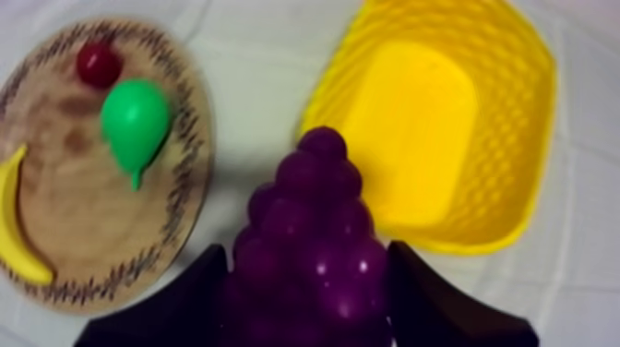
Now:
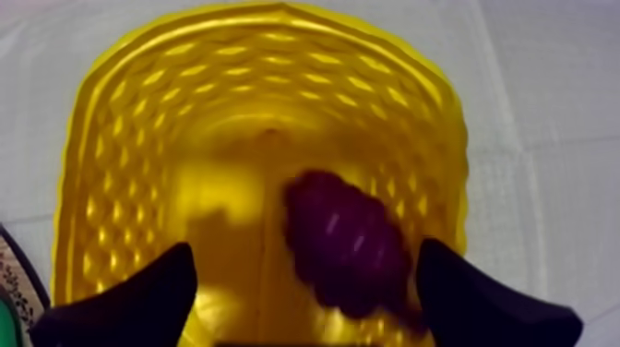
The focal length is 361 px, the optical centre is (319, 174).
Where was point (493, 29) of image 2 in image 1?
[567, 64]
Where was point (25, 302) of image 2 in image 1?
[189, 113]
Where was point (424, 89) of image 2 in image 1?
[541, 61]
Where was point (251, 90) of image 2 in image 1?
[432, 35]
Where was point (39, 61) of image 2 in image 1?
out of view
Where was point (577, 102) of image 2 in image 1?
[609, 131]
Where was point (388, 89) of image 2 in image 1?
[519, 58]
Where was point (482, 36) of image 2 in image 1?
[560, 65]
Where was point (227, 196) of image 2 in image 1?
[396, 91]
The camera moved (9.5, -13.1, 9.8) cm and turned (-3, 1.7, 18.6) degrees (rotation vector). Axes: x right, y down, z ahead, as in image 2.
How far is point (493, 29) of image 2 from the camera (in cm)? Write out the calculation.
Match in image 1: (567, 64)
Lens distortion: too large to triangulate
Depth ≈ 27.9 cm
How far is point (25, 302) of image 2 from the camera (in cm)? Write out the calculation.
Match in image 1: (189, 113)
Lens distortion: too large to triangulate
Depth ≈ 20.1 cm
